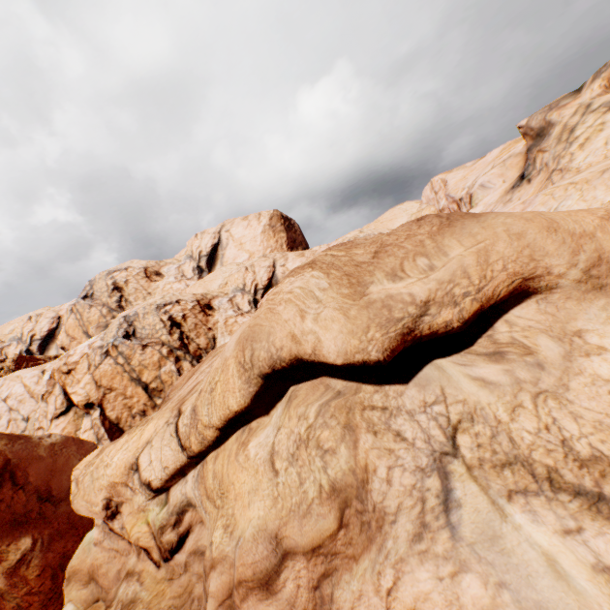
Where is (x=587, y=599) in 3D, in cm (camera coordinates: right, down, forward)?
(360, 376, 398)

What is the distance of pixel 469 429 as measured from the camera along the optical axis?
6617 mm

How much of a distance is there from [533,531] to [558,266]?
5.34 metres

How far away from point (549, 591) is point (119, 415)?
141ft

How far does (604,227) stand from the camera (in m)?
6.93

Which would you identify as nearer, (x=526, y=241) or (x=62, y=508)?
(x=526, y=241)

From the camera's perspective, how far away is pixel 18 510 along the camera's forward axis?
620 inches

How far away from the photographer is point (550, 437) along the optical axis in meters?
5.76

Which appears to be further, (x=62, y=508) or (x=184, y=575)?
(x=62, y=508)

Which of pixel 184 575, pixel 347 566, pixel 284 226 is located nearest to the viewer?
pixel 347 566

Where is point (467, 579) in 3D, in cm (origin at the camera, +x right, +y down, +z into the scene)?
(240, 407, 461)

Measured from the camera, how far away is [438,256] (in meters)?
7.78

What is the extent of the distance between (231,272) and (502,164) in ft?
126

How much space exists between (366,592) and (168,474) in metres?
7.52

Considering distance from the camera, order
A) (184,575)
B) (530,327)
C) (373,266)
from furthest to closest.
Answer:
(184,575), (373,266), (530,327)

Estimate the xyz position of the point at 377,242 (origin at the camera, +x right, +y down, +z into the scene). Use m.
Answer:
(2.13, -1.84, 9.15)

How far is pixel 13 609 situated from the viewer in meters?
13.9

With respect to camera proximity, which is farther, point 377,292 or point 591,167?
point 591,167

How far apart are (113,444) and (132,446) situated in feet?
4.86

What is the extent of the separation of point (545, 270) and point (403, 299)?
3192 millimetres

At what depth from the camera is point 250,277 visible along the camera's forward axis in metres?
48.0

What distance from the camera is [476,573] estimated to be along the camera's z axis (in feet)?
15.1

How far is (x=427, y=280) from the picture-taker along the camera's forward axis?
7331mm
